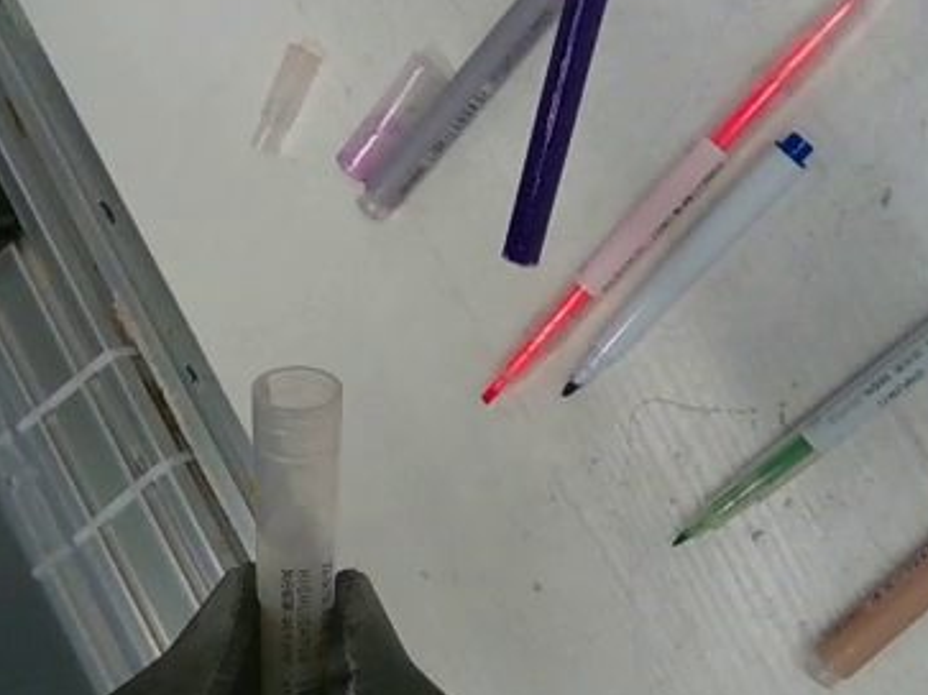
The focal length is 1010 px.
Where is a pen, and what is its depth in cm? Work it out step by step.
Pixel: (778, 172)
Endpoints: (581, 361), (803, 139)
Apparent size = √((803 − 581)² + (361 − 139)²) = 314 px
Real size ≈ 7.7 cm
Distance from the camera = focal length × real size ÷ apparent size = 1010 × 7.7 ÷ 314 = 24.8 cm
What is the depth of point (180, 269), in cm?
35.1
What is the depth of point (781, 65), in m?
0.241
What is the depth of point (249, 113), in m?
0.325
